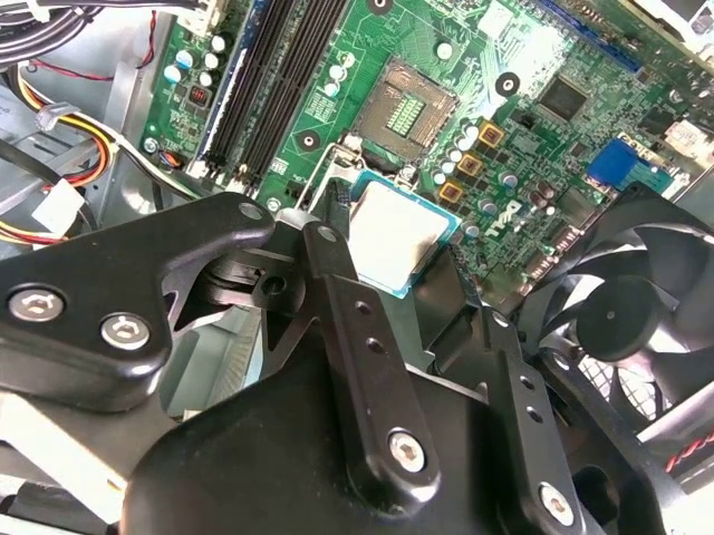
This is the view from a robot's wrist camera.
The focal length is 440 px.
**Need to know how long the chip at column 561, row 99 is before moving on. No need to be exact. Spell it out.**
twenty-two millimetres

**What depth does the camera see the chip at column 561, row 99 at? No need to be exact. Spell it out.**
two hundred twenty-five millimetres

